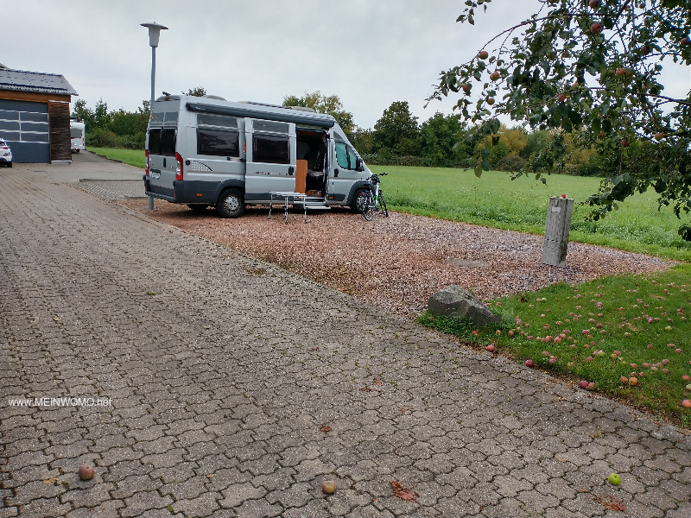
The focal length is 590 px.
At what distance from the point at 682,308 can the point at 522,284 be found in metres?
2.34

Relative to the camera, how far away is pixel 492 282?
923 centimetres

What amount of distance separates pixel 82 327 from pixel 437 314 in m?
3.99

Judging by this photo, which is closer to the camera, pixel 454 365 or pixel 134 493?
pixel 134 493

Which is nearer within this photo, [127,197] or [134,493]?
[134,493]

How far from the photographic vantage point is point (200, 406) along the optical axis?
180 inches

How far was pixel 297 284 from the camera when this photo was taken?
8781 mm

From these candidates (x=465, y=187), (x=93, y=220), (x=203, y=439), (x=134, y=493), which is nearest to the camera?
(x=134, y=493)

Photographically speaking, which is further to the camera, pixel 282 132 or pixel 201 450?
pixel 282 132

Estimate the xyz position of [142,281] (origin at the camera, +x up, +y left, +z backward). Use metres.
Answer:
(-0.31, 2.89, -8.37)

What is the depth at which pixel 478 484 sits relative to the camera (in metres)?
3.67

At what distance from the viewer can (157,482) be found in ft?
11.6

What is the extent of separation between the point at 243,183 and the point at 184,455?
1199 centimetres

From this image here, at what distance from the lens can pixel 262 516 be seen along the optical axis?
10.7 feet

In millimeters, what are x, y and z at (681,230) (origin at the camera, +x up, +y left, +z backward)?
(292, -3400, -5934)

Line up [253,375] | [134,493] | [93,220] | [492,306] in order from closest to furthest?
[134,493] → [253,375] → [492,306] → [93,220]

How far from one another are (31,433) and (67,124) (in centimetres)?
3510

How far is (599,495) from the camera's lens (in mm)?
3609

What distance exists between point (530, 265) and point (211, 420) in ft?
25.5

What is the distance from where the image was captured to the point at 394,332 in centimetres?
665

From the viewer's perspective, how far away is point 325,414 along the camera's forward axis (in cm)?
455

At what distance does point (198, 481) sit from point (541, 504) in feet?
6.76

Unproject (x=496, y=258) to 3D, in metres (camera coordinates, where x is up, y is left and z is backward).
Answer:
(0.01, -2.92, -11.37)
